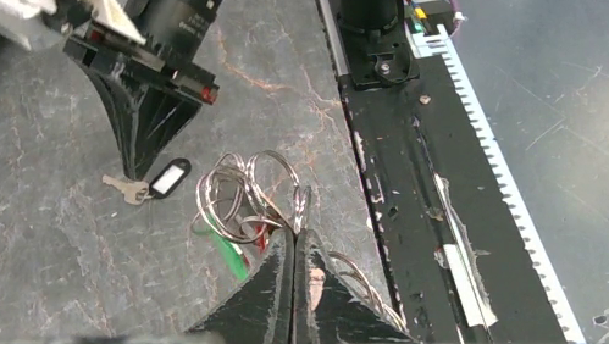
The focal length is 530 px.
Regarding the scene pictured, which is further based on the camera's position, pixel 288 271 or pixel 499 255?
pixel 499 255

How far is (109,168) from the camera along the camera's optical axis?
1.639 feet

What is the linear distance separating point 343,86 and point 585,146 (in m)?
0.235

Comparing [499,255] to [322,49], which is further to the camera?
[322,49]

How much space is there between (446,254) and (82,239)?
1.017 ft

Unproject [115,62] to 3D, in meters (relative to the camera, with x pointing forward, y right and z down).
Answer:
(0.322, -0.116, -0.067)

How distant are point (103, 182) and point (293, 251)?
405 millimetres

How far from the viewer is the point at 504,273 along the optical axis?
0.413 meters

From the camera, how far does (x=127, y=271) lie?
0.437m

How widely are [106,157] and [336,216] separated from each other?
0.755 ft

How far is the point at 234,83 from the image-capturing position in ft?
1.826

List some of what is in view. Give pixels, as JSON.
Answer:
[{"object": "red tag", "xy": [260, 231]}, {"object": "green tag", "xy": [226, 254]}]

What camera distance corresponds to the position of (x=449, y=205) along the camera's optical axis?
0.451m

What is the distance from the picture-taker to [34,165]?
507mm

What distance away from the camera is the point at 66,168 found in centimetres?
50.3

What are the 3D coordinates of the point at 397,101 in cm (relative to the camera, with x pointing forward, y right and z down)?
(52.7, 9.2, -7.0)

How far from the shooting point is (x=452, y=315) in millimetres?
400

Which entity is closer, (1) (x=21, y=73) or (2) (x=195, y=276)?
(2) (x=195, y=276)
